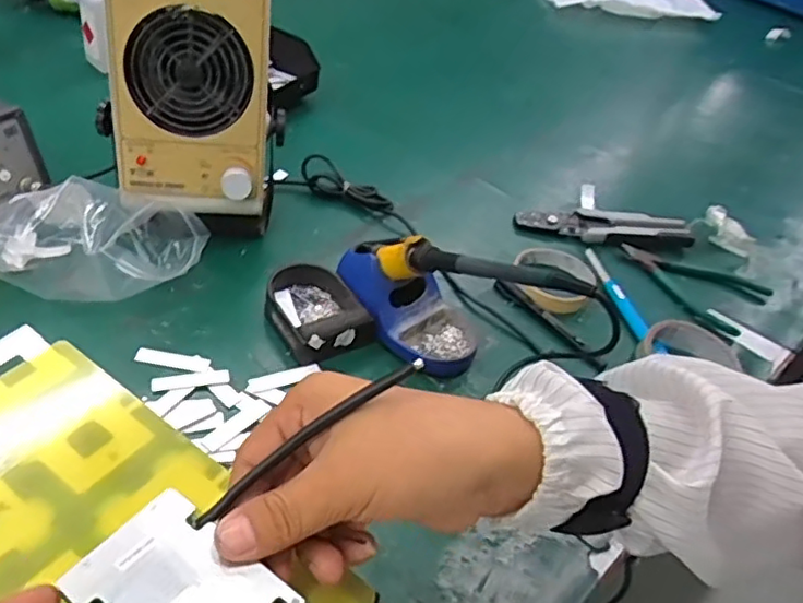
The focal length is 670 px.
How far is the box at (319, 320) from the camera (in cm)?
63.7
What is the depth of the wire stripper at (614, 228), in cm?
79.1
